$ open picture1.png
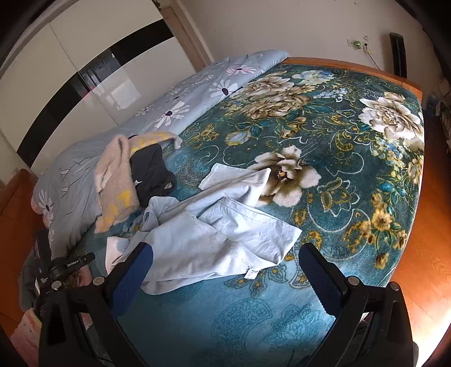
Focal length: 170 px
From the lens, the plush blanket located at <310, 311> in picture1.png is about 0.179 m away.
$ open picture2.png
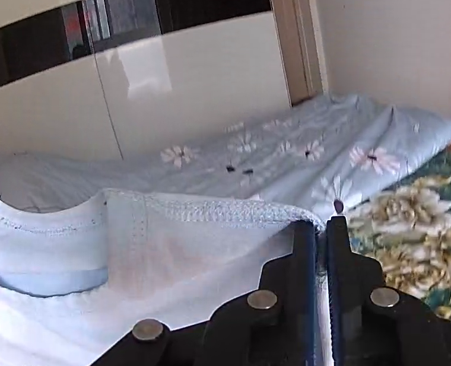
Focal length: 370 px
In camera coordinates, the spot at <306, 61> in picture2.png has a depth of 3.688 m.
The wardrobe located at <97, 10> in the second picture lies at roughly 1.657 m from the camera.
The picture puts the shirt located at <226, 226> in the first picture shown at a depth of 0.311 m.
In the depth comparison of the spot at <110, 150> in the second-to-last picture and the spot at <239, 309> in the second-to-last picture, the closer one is the spot at <239, 309> in the second-to-last picture.
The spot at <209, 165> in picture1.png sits 0.460 m from the camera.
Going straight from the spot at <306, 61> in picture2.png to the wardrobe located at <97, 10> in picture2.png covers 2.604 m.
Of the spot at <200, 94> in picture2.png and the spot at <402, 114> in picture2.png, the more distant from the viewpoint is the spot at <200, 94> in picture2.png.
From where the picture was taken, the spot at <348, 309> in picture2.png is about 0.082 m away.
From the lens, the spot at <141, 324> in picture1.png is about 0.257 m away.
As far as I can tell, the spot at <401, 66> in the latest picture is 2.534 m from the camera.
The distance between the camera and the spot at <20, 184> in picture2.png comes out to 1.096 m.
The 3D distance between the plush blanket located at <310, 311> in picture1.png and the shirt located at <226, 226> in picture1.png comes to 0.206 m.
